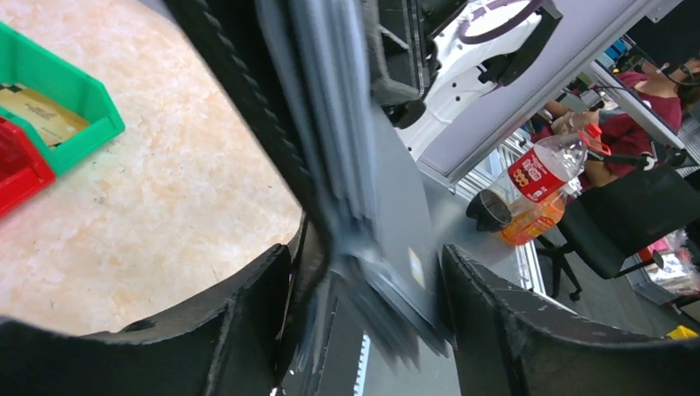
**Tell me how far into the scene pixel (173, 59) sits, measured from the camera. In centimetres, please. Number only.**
72.4

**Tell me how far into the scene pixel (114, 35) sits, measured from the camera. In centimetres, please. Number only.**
68.2

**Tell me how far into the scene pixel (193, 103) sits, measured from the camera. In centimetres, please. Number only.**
68.3

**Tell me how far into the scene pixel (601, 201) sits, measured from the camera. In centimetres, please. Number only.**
254.0

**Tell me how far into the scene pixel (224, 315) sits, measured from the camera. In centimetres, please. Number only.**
8.5

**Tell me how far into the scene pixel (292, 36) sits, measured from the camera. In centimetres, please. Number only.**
6.9

